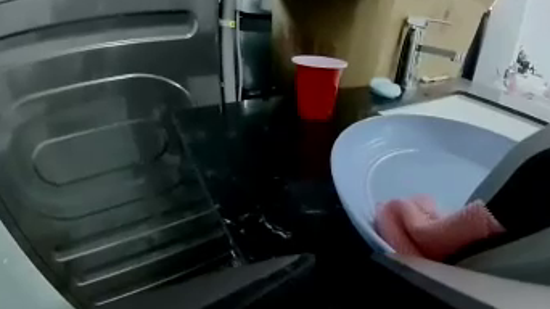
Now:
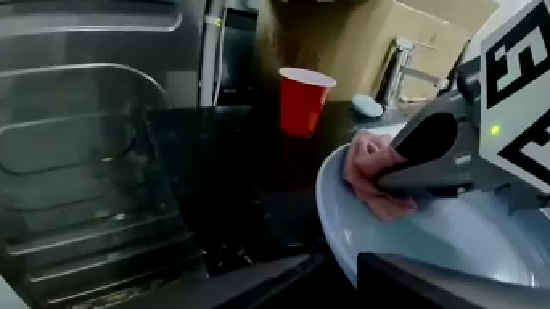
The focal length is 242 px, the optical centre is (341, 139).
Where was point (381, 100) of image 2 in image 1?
[400, 81]
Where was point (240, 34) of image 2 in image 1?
[257, 36]
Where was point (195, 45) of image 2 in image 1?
[213, 49]
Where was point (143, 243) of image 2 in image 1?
[184, 241]
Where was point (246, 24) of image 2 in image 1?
[262, 26]
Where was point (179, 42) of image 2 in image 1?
[197, 47]
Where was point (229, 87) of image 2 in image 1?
[253, 90]
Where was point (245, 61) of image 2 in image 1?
[265, 62]
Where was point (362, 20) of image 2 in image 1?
[371, 3]
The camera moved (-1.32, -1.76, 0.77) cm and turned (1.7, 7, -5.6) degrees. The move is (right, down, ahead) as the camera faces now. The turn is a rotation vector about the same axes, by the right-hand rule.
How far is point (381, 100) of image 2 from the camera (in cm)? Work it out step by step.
Match in image 1: (400, 81)
Lens distortion: small
With the camera's turn undone = (400, 81) rotated by (-1.7, -7, 5.6) degrees = (374, 94)
Shift in x = 374 - 381 = -7 px, too small to triangulate
Depth ≈ 59.4 cm
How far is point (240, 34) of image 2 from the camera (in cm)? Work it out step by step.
Match in image 1: (257, 36)
Lens distortion: too large to triangulate
Depth ≈ 120.4 cm
